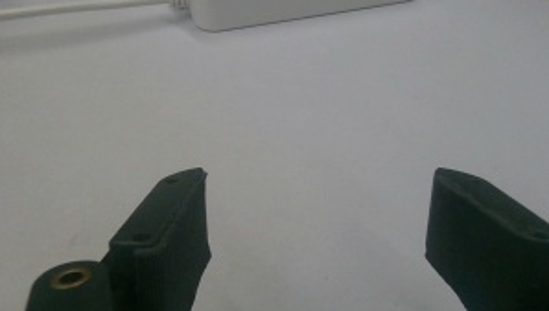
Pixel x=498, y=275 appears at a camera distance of 7.6 cm.
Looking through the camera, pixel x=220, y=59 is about 28.5 cm away.
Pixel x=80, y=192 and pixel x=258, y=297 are 10.4 cm apart.
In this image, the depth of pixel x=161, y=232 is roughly 7.1 cm.
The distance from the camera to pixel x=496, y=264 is 7.6 cm.
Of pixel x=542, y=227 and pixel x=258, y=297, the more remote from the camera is pixel x=258, y=297.
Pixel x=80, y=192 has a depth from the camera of 19.4 cm.
